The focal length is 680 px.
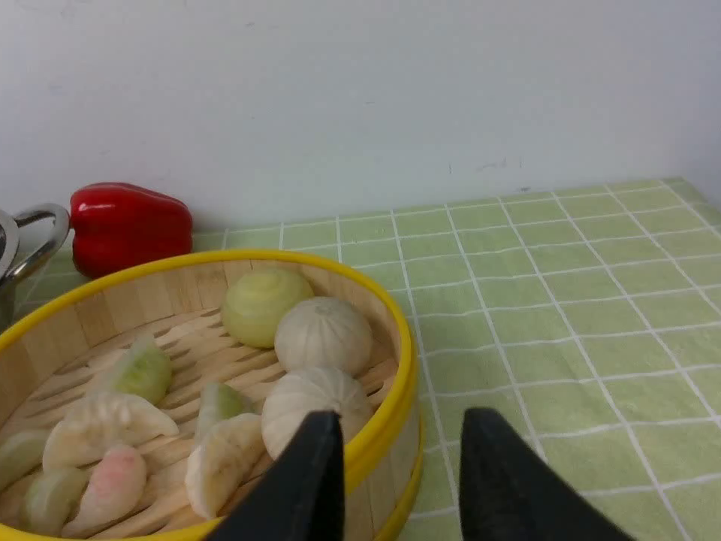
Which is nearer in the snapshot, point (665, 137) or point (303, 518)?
point (303, 518)

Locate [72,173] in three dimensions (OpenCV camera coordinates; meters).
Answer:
(-0.238, -0.080, 0.573)

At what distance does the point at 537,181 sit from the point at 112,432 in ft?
1.386

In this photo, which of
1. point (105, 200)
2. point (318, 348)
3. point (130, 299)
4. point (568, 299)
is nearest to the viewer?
point (318, 348)

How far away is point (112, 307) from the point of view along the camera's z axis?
1.343ft

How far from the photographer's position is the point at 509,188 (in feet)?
1.997

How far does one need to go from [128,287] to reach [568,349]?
269 millimetres

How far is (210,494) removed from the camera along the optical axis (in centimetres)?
29.0

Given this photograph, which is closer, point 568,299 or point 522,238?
point 568,299

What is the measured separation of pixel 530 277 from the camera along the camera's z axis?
0.486 metres

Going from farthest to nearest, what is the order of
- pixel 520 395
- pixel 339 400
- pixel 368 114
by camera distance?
1. pixel 368 114
2. pixel 520 395
3. pixel 339 400

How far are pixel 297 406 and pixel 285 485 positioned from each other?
211 mm

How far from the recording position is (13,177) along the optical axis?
57.1cm

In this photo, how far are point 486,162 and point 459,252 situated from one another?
0.111 meters

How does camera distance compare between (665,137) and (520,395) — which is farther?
(665,137)

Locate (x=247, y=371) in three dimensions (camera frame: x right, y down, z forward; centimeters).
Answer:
(-6.3, 5.7, 38.2)

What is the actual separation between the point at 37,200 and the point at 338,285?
32.6 cm

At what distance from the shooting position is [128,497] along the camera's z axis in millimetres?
301

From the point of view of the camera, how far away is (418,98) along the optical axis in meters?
0.561

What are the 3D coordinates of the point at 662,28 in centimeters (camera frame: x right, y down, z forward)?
(24.0, -19.2, 54.2)

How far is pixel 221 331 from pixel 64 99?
25.6 cm

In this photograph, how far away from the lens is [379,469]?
10.90 inches

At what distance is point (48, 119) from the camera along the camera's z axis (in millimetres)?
550
